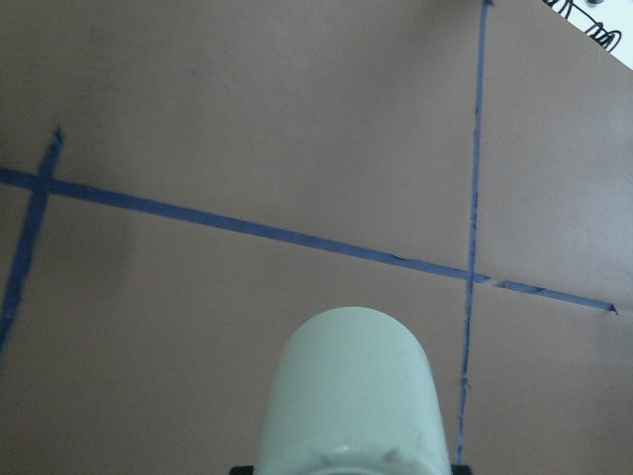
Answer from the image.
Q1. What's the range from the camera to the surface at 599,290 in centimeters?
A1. The surface at 599,290 sits 63.2 cm from the camera.

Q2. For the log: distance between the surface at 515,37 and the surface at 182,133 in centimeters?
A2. The surface at 515,37 and the surface at 182,133 are 46.7 cm apart.

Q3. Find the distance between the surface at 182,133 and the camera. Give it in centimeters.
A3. Measured from the camera, the surface at 182,133 is 34.0 cm away.

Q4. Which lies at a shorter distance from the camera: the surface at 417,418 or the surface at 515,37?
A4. The nearer to the camera, of the surface at 417,418 and the surface at 515,37, is the surface at 417,418.

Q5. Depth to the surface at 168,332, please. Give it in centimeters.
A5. The surface at 168,332 has a depth from the camera of 32.0 cm.

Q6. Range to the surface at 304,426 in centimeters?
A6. Seen from the camera, the surface at 304,426 lies at a depth of 12.5 cm.

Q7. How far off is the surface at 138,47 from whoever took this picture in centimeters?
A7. Measured from the camera, the surface at 138,47 is 33.0 cm away.

